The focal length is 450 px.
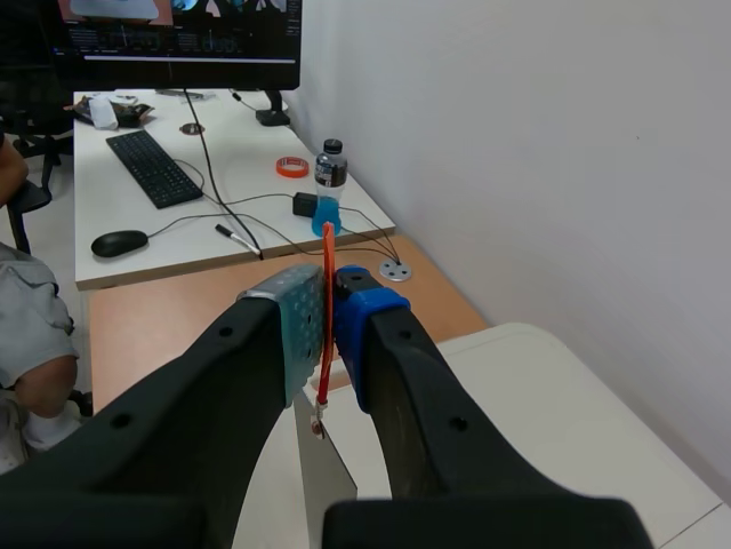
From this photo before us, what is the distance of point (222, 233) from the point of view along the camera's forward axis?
39.52 inches

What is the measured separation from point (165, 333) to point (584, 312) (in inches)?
27.70

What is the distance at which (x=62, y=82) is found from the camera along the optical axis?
1079mm

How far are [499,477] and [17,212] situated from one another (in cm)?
142.8

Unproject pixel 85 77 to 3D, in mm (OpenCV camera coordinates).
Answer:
(-709, -481, 1090)

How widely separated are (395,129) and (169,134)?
733 mm

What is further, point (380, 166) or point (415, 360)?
point (380, 166)

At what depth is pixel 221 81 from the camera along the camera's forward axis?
1.225 metres

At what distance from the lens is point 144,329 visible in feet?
2.557

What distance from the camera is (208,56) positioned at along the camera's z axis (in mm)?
1172

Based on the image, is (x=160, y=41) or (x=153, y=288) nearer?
(x=153, y=288)

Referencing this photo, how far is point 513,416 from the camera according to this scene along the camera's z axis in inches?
19.04

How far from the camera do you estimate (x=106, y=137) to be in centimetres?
128.6

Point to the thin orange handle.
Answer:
(329, 257)

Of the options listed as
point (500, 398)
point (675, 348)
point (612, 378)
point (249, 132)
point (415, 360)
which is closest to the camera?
point (415, 360)

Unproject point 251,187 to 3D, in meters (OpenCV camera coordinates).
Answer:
(-0.315, -0.223, 1.173)

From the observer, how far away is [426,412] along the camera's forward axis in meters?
0.068

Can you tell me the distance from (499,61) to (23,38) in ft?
6.982
